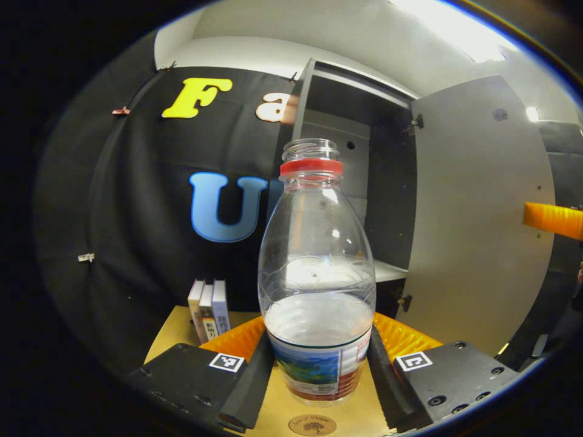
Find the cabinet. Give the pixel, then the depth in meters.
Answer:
(381,182), 0.618 meters

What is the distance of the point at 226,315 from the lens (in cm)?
39.2

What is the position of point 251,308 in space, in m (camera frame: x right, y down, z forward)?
(-0.194, 0.454, 0.775)

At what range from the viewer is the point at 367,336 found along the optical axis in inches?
3.13

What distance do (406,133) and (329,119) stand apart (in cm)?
31.6

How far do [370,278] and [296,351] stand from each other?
57mm

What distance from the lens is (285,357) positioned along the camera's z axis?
8.1 centimetres

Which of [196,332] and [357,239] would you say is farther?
[196,332]

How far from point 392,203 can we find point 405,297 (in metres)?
0.334

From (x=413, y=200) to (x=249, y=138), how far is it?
2.280 feet

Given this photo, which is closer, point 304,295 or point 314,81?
point 304,295

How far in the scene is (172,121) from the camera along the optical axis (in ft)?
2.101

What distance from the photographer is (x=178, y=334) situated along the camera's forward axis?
18.55 inches

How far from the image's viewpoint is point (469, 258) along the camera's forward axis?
26.7 centimetres

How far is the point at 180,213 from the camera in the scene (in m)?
0.686

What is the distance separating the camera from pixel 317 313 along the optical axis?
0.078 meters

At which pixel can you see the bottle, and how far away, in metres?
(316,273), 0.079 metres

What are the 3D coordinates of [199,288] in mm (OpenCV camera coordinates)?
(-262, 215, 465)

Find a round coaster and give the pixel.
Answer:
(312, 424)

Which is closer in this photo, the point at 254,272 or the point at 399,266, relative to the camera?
the point at 399,266
